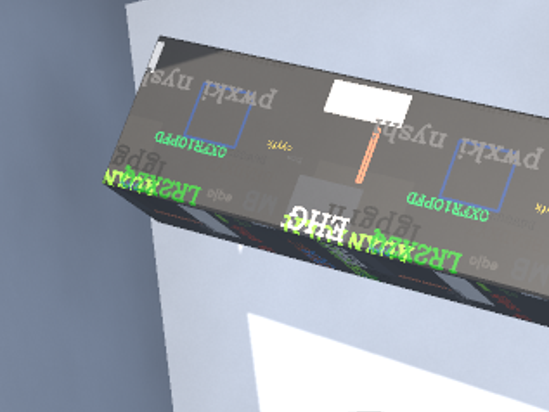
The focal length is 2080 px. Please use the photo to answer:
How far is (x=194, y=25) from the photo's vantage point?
66.4 centimetres

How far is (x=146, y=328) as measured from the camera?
0.63 meters

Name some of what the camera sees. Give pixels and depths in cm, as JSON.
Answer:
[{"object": "box", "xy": [473, 203], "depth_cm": 53.1}]

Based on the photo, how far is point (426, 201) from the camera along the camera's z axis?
536 millimetres

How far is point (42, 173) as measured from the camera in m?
0.59

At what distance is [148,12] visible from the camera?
0.67 meters

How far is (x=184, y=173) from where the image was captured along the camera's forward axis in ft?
1.87

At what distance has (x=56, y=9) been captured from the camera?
62.0 centimetres
